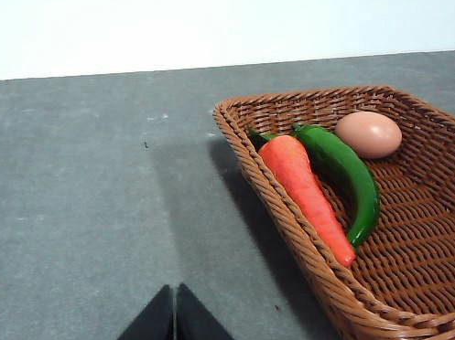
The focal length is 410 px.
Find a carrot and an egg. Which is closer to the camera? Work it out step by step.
Carrot: pixel (283, 154), depth ≈ 34.6 cm
Egg: pixel (373, 135), depth ≈ 38.6 cm
Comparison: 34.6 < 38.6
Closer: carrot
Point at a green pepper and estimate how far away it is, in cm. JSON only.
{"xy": [334, 159], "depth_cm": 35.8}
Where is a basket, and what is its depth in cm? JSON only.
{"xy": [413, 260], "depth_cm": 28.8}
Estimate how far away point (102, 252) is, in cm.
32.6
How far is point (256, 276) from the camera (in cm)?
29.8
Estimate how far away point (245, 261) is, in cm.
31.2
